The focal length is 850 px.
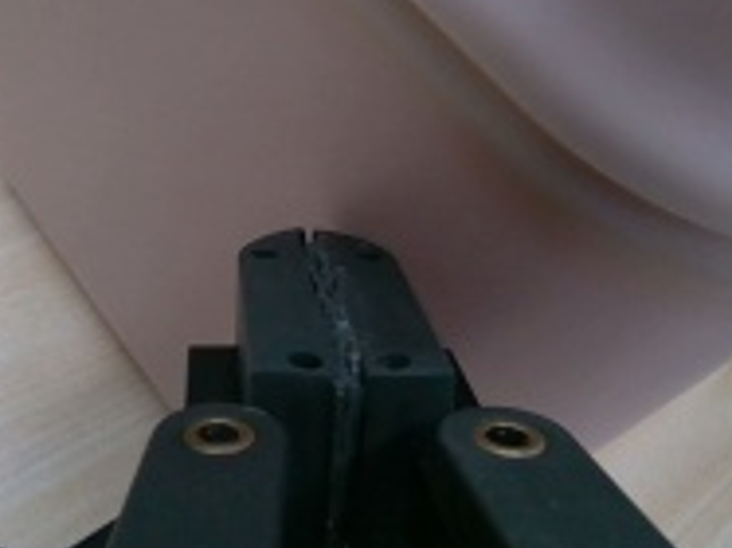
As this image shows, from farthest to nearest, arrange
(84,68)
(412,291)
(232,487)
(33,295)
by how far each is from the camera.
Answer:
1. (33,295)
2. (84,68)
3. (412,291)
4. (232,487)

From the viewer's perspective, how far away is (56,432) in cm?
17.2

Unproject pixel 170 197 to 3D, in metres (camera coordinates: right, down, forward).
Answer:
(-0.033, -0.013, 0.141)

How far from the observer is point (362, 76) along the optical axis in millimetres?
86

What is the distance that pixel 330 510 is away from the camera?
0.271 feet

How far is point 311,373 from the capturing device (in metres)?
0.080

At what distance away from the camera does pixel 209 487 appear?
0.067m

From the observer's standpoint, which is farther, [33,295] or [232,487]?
[33,295]

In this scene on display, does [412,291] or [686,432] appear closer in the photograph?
[412,291]

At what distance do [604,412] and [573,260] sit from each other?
27 millimetres

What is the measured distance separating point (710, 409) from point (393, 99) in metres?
0.177

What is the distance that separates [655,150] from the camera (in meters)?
0.071

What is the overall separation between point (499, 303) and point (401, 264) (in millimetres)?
12

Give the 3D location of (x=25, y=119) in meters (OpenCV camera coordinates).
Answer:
(-0.073, -0.033, 0.172)

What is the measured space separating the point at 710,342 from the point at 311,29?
0.050 meters

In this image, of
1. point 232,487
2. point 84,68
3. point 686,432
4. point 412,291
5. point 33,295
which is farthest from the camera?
point 686,432

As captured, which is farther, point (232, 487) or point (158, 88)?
point (158, 88)

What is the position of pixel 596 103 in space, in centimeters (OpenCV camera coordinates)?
(1.8, -1.4, 7.1)

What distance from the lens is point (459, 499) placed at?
7.1cm

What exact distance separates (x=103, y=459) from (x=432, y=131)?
12.0 cm

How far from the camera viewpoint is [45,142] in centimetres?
17.1

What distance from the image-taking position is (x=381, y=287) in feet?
0.306
